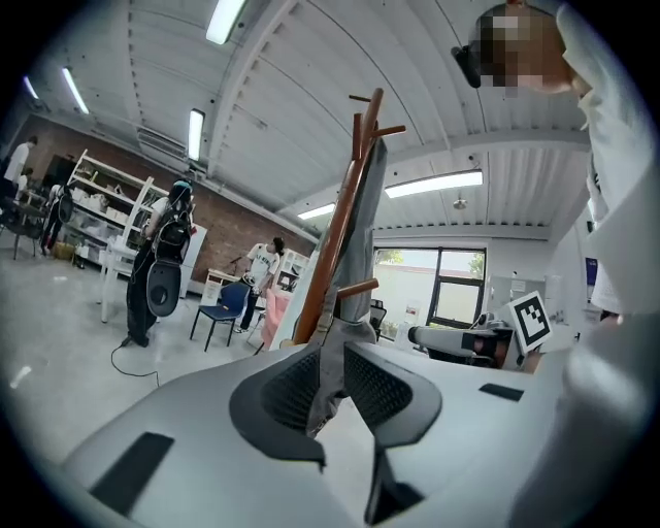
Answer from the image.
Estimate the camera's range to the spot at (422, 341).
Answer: 0.19 m
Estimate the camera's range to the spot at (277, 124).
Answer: 1.61 m
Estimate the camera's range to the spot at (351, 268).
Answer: 0.31 m
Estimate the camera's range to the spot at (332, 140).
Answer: 1.77 m
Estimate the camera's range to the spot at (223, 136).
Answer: 1.81 m
